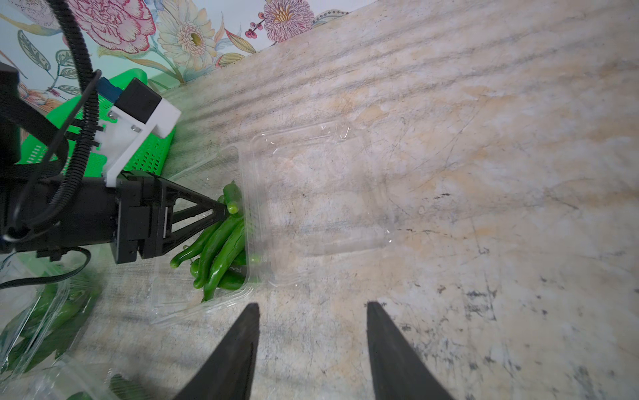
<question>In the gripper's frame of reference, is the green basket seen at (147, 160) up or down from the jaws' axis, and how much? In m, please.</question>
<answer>Move the gripper 0.038m down.</answer>
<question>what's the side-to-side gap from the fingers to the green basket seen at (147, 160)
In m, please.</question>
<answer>0.282m left, roughly.</answer>
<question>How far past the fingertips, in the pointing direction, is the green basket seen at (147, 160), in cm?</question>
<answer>Estimated 29.6cm.</answer>
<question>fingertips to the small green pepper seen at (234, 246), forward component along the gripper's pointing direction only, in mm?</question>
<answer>Looks like 132mm.</answer>
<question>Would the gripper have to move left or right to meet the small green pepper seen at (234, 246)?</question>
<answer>Easy: left.</answer>
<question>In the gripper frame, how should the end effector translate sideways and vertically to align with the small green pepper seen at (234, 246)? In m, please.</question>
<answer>The gripper should go 0.087m left and 0.072m down.</answer>
